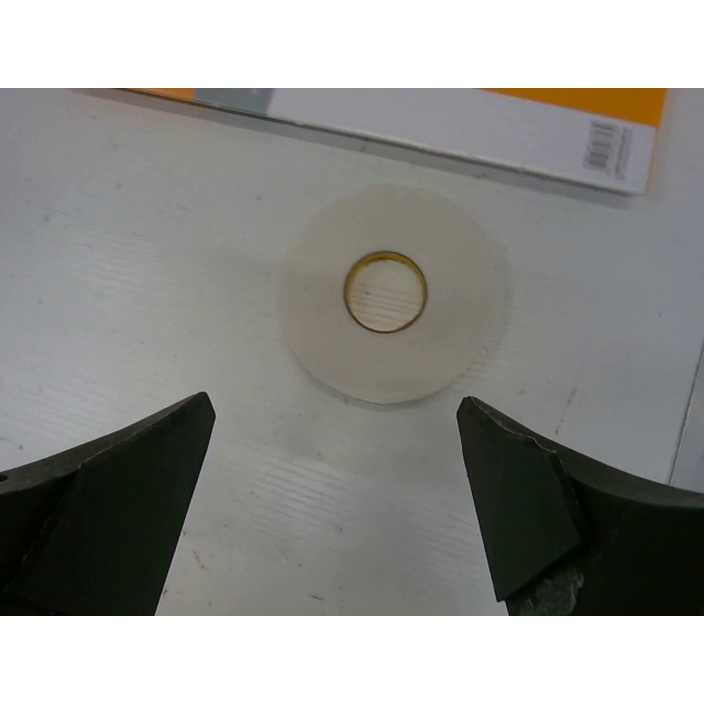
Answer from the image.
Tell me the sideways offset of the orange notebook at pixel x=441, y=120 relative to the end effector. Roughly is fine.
Estimate: 5 centimeters right.
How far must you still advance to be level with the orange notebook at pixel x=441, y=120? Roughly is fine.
14 centimeters more.
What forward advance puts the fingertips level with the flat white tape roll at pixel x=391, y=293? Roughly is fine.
9 centimeters along the approach axis.
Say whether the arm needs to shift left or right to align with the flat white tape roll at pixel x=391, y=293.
Right, I think.
